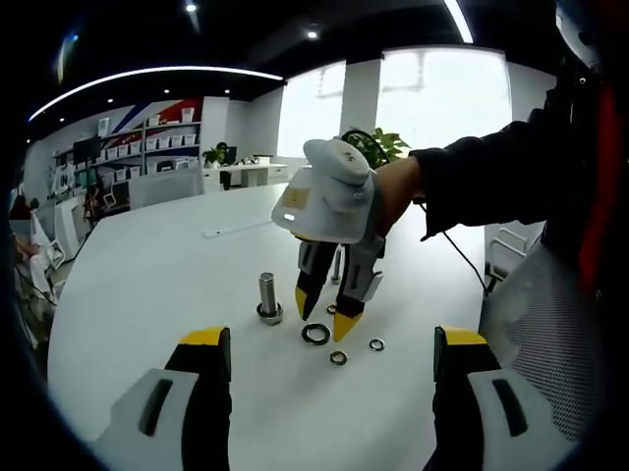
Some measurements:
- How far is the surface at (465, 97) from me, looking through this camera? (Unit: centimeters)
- Around 164.1 cm.
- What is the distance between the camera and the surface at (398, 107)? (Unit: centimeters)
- About 228.9 cm.
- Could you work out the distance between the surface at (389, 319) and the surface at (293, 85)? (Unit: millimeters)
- Somewhere around 4847 mm.
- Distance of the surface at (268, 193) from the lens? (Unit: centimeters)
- Approximately 100.6 cm.
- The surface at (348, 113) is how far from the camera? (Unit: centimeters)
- Looks like 281.9 cm.
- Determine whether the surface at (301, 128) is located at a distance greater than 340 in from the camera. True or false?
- False
